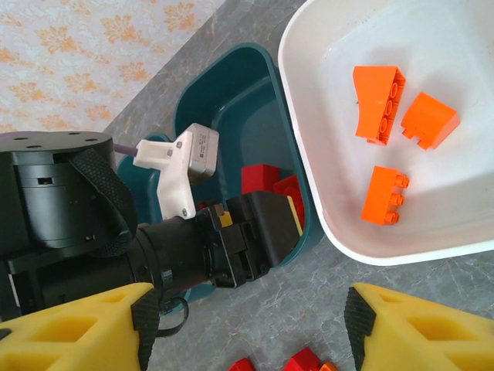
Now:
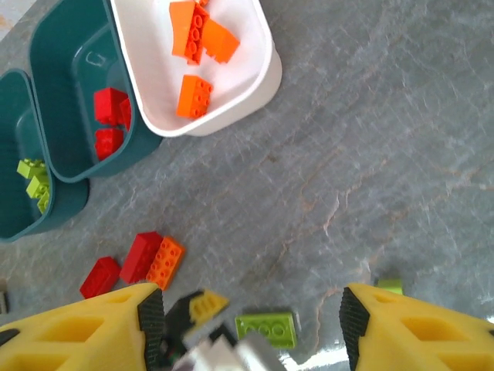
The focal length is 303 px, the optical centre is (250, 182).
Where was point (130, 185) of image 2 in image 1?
[276, 279]
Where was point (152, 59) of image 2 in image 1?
[322, 136]
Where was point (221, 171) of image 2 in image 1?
hidden
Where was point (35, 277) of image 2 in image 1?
[157, 345]
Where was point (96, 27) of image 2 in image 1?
[243, 86]
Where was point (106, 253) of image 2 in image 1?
[239, 350]
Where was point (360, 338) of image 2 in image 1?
on the gripper
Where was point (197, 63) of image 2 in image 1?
[384, 143]
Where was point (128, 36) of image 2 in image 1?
[299, 111]
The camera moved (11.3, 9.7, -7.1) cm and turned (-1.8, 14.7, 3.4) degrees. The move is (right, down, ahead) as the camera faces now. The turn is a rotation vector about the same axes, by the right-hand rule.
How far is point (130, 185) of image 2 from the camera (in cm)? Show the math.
Match in image 1: (276, 279)
Lens distortion: small
Corrected for the turn = (276, 279) rotated by (1.8, -14.7, -3.4) degrees = (203, 270)
Shift in y = 270 - 185 = 85 px
Pixels from centre = 270 - 182 = 88 px
Depth = (focal length · move down - pixels from centre · move ahead) / shift = (303 · 9.7 - 88 · (-7.1)) / 85 = (2939.1 - (-624.8)) / 85 = 3563.9 / 85 = 41.9 cm
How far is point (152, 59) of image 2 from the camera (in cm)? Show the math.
Match in image 1: (322, 136)
Lens distortion: small
Corrected for the turn = (322, 136) rotated by (1.8, -14.7, -3.4) degrees = (240, 126)
Shift in x = 240 - 152 = 88 px
Pixels from centre = 240 - 250 = -10 px
Depth = (focal length · move right - pixels from centre · move ahead) / shift = (303 · 11.3 - (-10) · (-7.1)) / 88 = (3423.9 - 71) / 88 = 3352.9 / 88 = 38.1 cm
